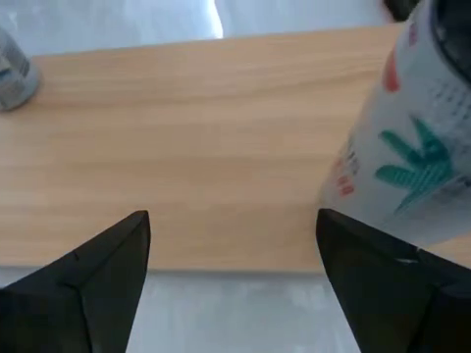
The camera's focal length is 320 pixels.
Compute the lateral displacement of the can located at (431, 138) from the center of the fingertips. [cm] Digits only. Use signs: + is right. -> +5.3
